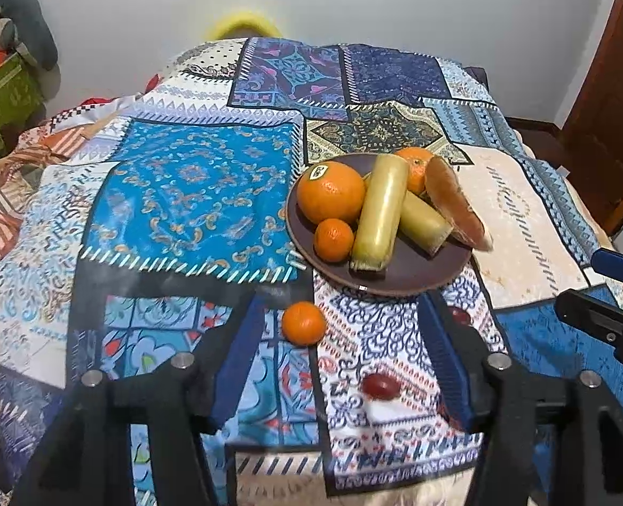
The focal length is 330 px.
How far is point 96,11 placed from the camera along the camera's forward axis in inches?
33.14

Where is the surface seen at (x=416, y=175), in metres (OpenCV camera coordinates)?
(0.109, -0.080, 0.324)

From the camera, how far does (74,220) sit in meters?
0.262

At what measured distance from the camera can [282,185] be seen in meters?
0.345

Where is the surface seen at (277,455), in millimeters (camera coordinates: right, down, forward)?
(-27, 142, 197)

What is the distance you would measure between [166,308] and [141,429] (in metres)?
0.104

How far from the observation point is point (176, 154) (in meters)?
0.358

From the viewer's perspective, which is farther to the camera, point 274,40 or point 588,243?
point 274,40

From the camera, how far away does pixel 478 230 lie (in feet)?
0.909

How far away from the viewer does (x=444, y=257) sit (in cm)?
30.4

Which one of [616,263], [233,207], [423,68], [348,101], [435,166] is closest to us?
[616,263]

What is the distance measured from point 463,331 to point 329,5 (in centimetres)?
141.6

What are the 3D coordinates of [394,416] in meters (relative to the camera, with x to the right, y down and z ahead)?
(0.057, 0.121, 0.215)

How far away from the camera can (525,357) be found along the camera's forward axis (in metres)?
0.243

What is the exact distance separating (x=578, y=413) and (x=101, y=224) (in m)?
0.349

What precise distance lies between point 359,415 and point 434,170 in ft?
0.753

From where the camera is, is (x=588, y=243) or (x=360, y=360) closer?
(x=360, y=360)

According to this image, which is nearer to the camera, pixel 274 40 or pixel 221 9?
pixel 274 40

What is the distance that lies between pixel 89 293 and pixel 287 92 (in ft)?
1.395

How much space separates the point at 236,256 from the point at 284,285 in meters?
0.055

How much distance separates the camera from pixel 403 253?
1.018ft

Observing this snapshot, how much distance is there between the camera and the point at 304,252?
0.289m

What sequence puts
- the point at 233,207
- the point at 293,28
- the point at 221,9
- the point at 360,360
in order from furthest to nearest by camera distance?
the point at 293,28, the point at 221,9, the point at 233,207, the point at 360,360
